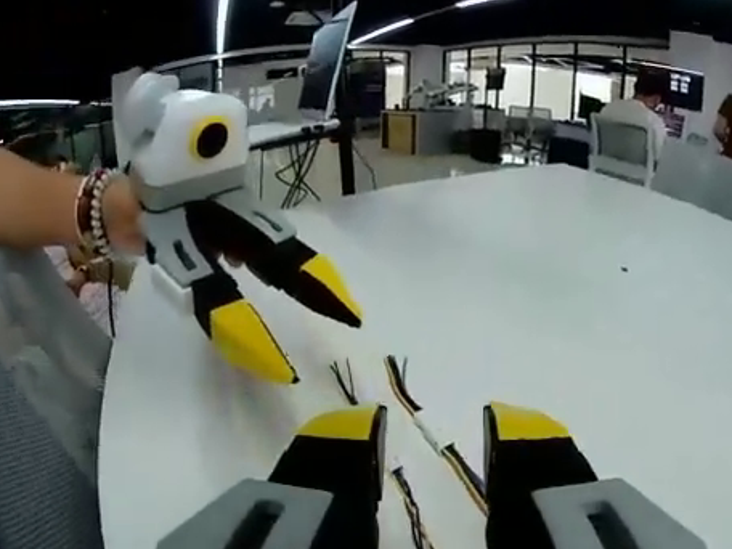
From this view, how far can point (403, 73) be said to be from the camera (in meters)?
5.544

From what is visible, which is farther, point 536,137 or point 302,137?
point 536,137

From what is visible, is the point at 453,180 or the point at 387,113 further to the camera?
the point at 387,113

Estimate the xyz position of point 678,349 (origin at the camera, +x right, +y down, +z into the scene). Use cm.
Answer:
(28.5, 7.6, 21.2)

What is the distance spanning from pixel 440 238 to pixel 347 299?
0.303 m

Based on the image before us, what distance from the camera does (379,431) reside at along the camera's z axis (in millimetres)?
98

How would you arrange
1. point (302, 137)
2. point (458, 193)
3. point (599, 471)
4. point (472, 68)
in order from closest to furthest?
point (599, 471) < point (302, 137) < point (458, 193) < point (472, 68)

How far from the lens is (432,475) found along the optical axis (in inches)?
6.86

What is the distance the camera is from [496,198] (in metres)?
0.625

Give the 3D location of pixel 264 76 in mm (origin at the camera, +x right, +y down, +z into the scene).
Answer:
(-2072, -3630, 5428)

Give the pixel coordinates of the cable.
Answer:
(427, 434)

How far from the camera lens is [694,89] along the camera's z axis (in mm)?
1499

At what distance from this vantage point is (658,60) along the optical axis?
9.587 ft

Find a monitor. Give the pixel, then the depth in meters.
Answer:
(326,53), 0.630 meters

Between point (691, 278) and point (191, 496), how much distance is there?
587mm

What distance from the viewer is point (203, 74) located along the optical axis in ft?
16.811

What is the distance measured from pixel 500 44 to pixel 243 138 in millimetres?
6381

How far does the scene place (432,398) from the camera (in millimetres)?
229

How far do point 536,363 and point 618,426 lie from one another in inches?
3.41
